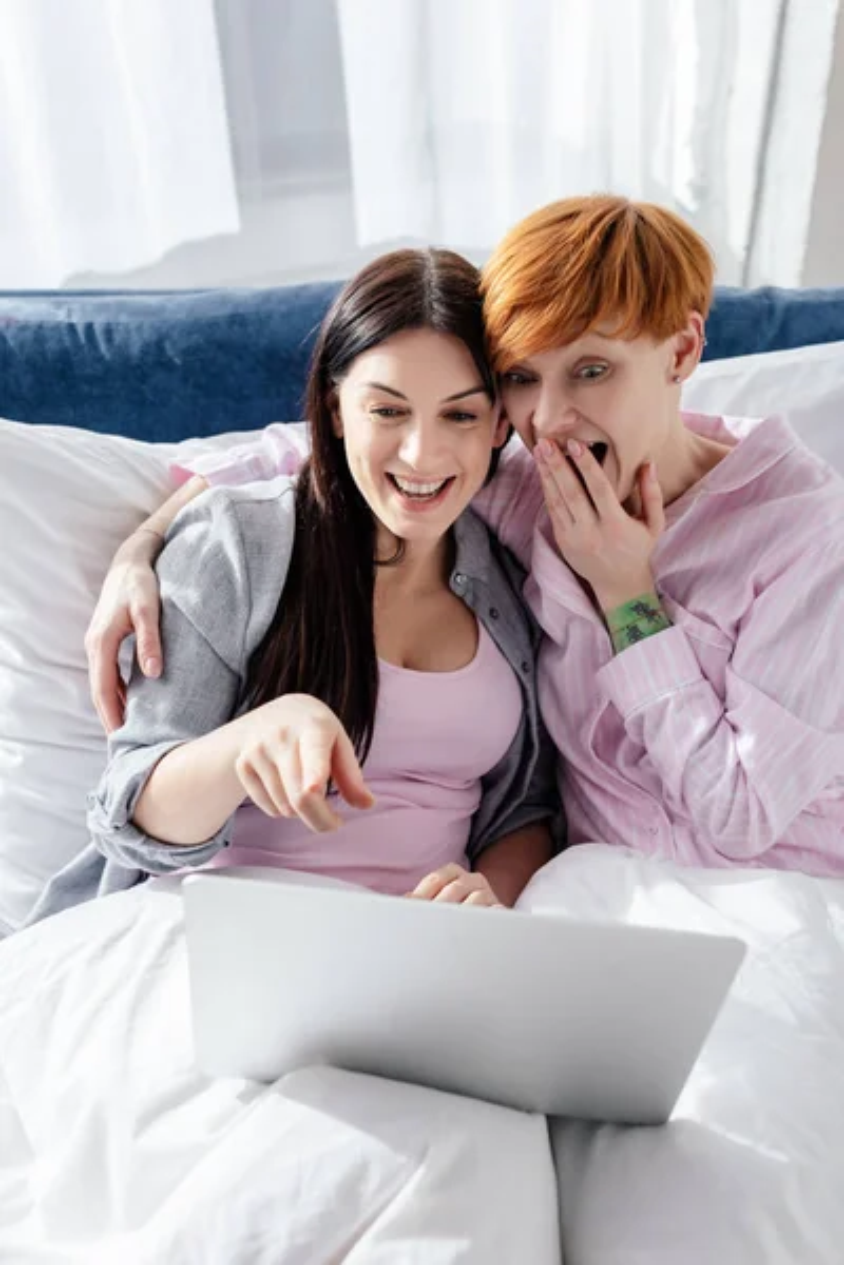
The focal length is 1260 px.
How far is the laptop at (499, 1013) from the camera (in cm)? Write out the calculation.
Edge pixels: (187, 964), (712, 1028)
Real size: about 32.7 cm
Size in pixels = sqrt((712 - 187)^2 + (1028 - 964)^2) = 529 px
Depth = focal length * real size / size in pixels = 1260 * 32.7 / 529 = 77.9 cm
